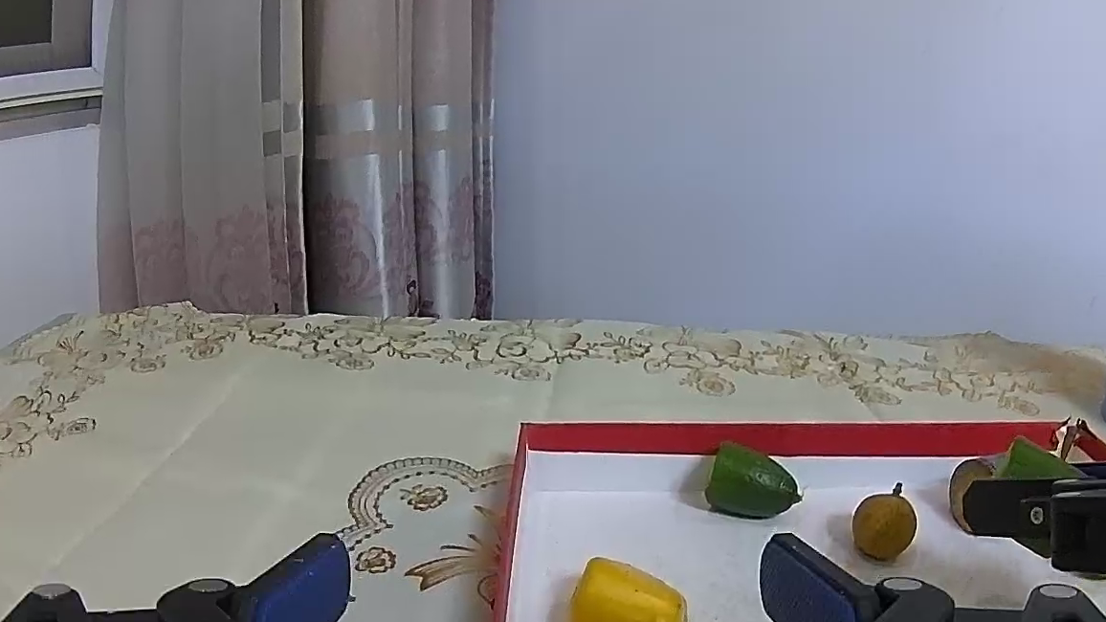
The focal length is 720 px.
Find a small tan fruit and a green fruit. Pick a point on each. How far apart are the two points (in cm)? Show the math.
Small tan fruit: at (884, 522), depth ≈ 27.8 cm
Green fruit: at (745, 484), depth ≈ 30.7 cm
Gap across the image ≈ 5.8 cm
Depth gap = 30.7 - 27.8 = 2.9 cm
Distance = √(gap across the image² + depth gap²) = √(5.8² + 2.9²) = 6.5 cm
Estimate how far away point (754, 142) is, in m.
1.070
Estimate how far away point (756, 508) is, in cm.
31.0
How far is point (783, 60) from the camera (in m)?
1.006
